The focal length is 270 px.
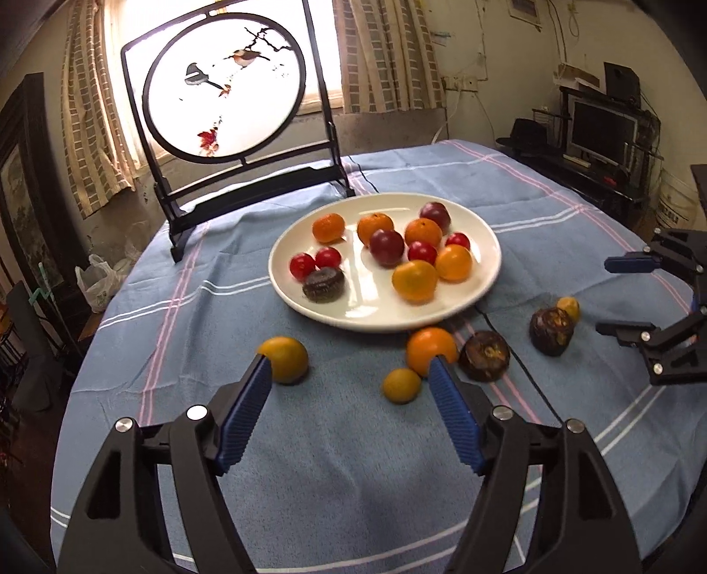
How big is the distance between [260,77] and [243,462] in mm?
535

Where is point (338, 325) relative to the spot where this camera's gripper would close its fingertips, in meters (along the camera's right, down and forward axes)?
(-0.008, -0.008, 0.077)

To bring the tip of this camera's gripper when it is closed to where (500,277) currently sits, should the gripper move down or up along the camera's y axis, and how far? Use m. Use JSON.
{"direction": "up", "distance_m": 0.049}

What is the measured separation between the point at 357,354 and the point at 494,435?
164 millimetres

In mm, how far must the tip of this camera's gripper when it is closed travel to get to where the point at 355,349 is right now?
100

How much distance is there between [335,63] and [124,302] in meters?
1.161

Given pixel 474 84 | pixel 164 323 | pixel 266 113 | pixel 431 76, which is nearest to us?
pixel 164 323

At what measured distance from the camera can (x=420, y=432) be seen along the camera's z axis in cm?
16.3

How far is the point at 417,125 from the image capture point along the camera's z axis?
1.058 metres

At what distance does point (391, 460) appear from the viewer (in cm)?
15.2

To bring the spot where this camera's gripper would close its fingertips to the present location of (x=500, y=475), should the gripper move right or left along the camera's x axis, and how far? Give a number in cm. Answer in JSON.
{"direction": "right", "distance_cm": 3.6}

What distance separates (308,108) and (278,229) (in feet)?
2.742

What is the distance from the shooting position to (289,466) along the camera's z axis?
6.14 inches

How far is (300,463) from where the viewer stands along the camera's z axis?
15.7cm

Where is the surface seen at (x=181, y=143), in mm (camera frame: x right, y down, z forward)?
(-295, -259, 358)

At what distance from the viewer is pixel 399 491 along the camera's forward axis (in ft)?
0.439

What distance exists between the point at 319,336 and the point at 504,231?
288 mm

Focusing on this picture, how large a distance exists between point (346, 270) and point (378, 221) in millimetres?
68

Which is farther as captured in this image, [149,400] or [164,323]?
[164,323]

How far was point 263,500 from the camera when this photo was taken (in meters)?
0.136

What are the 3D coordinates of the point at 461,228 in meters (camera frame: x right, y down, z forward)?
(0.143, -0.079, 0.318)

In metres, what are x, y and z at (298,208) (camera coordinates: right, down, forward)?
(-0.095, -0.154, 0.486)

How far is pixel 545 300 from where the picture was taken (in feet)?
0.713

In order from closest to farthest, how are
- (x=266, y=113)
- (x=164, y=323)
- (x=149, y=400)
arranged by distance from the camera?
(x=149, y=400)
(x=164, y=323)
(x=266, y=113)

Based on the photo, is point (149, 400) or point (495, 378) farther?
point (149, 400)

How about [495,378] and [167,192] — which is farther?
[167,192]

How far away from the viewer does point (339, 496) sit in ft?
0.445
